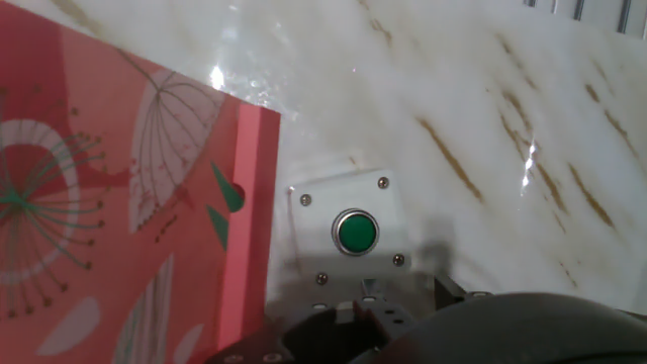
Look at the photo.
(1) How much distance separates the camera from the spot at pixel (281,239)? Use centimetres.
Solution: In camera coordinates, the spot at pixel (281,239) has a depth of 36.4 centimetres.
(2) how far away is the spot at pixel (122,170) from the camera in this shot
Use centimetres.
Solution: The spot at pixel (122,170) has a depth from the camera of 22.3 centimetres.
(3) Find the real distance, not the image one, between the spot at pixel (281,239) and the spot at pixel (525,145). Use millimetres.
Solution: The vector from the spot at pixel (281,239) to the spot at pixel (525,145) has a length of 223 millimetres.
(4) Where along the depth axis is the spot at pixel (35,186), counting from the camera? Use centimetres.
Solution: The spot at pixel (35,186) lies at roughly 17.8 centimetres from the camera.
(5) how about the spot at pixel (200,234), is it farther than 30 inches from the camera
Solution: No.
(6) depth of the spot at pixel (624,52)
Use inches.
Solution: Looking through the camera, the spot at pixel (624,52) is about 16.1 inches away.
